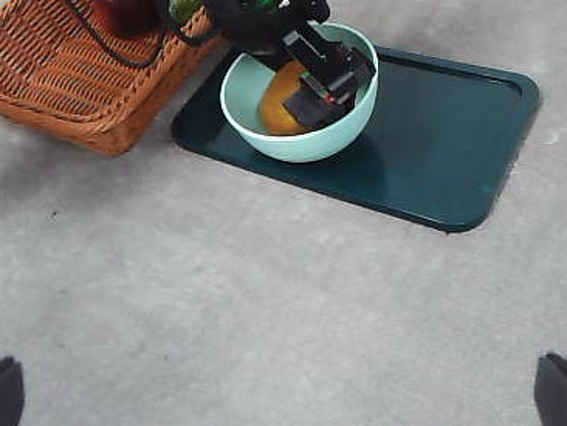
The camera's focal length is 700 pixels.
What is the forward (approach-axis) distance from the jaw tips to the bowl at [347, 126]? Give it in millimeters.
373 mm or so.
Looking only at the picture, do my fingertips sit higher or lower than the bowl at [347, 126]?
In the picture, the fingertips appear lower than the bowl at [347, 126].
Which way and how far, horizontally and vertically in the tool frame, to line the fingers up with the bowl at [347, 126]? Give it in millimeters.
You'd move 48 mm right and 50 mm down.
